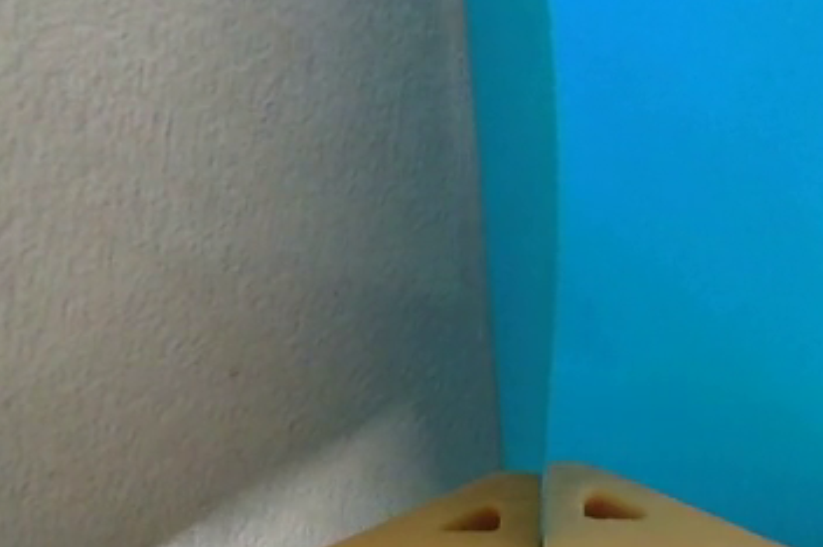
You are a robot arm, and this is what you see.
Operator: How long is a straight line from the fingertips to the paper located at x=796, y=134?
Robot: 0.048 m
